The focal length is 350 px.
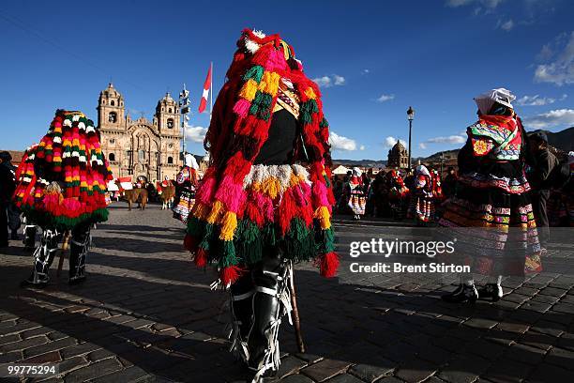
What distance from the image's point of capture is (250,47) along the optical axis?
2.30 m

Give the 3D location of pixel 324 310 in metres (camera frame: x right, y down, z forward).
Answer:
(0.38, 1.22, 3.61)

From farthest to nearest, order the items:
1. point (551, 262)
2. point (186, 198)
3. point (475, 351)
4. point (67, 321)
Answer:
point (186, 198) → point (551, 262) → point (67, 321) → point (475, 351)

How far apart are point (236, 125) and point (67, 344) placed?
2.28 m

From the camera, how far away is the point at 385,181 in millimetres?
15305

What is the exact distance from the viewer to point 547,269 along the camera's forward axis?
17.5 feet

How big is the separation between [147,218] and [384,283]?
43.1 feet

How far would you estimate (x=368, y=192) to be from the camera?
54.4 feet

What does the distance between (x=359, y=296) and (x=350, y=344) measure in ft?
4.40

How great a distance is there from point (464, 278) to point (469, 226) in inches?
25.7

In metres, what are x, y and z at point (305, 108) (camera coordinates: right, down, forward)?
(0.12, -0.55, 2.31)

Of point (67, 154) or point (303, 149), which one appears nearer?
point (303, 149)

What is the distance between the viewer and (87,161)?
4438 mm

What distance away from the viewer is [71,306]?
12.2 feet

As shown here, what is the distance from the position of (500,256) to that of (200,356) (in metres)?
2.97

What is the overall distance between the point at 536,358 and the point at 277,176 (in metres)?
2.33

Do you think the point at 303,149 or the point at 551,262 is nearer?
the point at 303,149

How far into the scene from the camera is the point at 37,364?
8.08 ft

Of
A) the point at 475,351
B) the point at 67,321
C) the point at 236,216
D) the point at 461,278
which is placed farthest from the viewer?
the point at 461,278

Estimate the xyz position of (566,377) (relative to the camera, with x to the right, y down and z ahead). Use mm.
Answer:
(1831, 1217, 2295)

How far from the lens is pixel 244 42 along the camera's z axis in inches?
91.3

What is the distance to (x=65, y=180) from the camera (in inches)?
169
